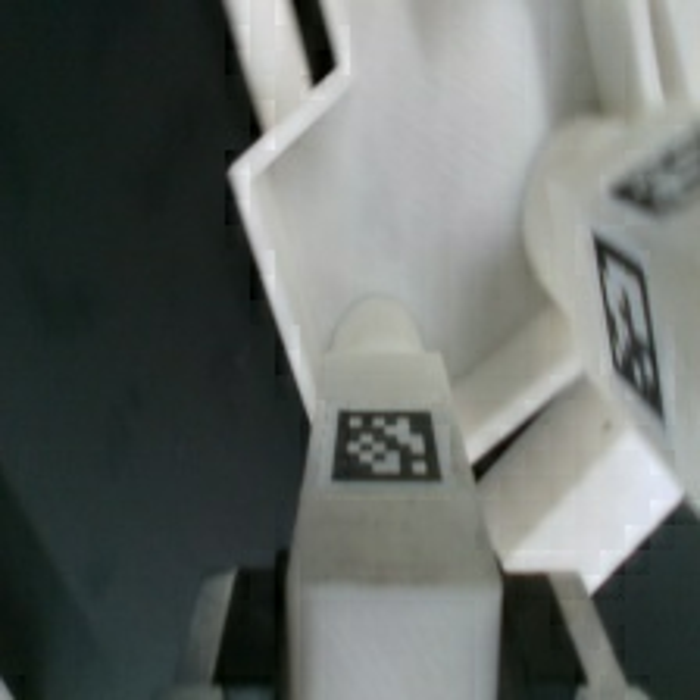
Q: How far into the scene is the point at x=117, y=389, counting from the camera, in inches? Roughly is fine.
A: roughly 6 in
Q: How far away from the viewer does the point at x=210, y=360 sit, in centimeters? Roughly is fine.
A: roughly 16 cm
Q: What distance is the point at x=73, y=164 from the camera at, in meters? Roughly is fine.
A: roughly 0.15 m
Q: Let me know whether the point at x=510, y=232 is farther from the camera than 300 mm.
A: no
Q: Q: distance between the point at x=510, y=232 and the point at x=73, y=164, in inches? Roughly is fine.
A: roughly 5 in
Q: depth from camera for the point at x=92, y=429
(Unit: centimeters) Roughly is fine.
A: roughly 17 cm
